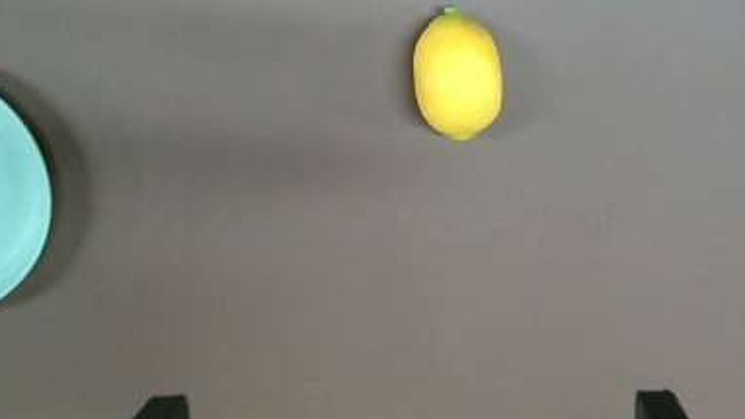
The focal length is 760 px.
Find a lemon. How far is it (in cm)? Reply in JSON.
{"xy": [457, 76], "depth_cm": 50.1}
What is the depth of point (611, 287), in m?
0.61
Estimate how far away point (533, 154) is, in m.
0.58
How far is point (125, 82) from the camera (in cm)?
54.2
